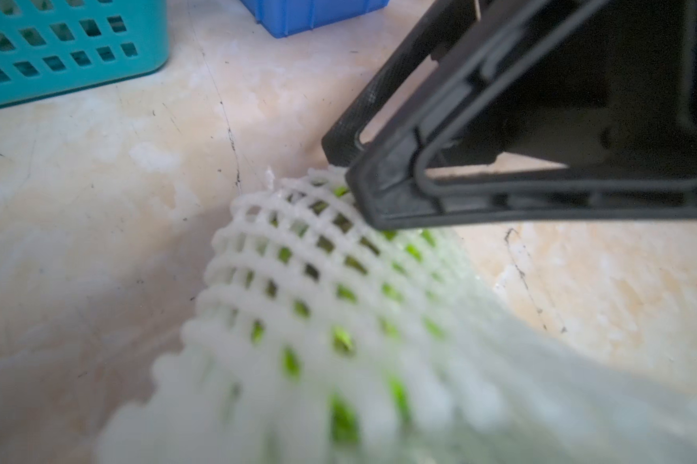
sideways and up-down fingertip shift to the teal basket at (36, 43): left: 0.129 m, up: 0.101 m
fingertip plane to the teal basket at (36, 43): 0.073 m
